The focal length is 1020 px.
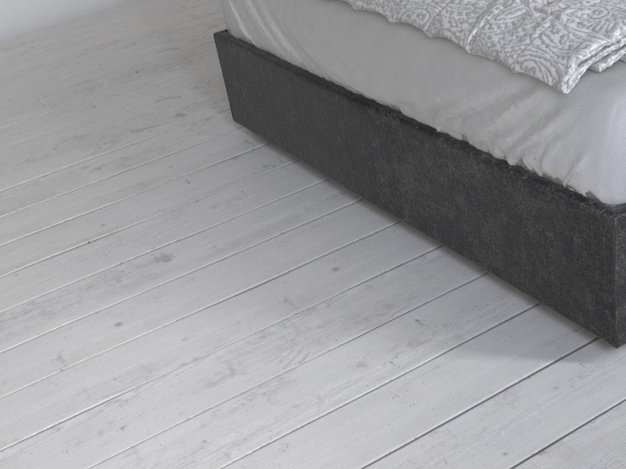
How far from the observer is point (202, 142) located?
3180 mm

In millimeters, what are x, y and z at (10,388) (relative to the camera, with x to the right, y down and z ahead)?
(-628, 323, 2182)

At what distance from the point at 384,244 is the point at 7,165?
55.2 inches

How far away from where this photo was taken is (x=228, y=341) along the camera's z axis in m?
2.20

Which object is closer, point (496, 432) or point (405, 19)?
point (496, 432)

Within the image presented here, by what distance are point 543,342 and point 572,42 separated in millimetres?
586

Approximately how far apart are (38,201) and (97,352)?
2.90ft

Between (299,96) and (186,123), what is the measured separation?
751mm

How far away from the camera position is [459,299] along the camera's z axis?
2.17 metres

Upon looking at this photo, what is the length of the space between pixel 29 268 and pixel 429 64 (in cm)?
119

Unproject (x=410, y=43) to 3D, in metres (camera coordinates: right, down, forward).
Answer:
(0.20, -0.40, 2.14)

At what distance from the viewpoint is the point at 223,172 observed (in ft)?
9.71

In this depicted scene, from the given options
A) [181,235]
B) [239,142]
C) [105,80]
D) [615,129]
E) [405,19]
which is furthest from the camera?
[105,80]

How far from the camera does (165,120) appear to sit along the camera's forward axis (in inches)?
133

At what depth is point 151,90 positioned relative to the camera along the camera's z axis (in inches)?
144

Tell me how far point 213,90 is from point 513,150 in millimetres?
1815

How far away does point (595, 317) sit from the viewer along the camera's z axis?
6.20 ft

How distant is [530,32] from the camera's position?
186 cm

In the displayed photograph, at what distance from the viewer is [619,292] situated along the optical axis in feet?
5.95

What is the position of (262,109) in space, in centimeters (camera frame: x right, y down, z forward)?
(-14, -35, 294)

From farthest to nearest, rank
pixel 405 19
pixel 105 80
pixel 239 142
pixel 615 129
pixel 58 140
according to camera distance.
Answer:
pixel 105 80 > pixel 58 140 > pixel 239 142 > pixel 405 19 > pixel 615 129

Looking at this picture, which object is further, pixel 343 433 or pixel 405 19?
pixel 405 19

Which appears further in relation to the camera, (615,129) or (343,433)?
(343,433)
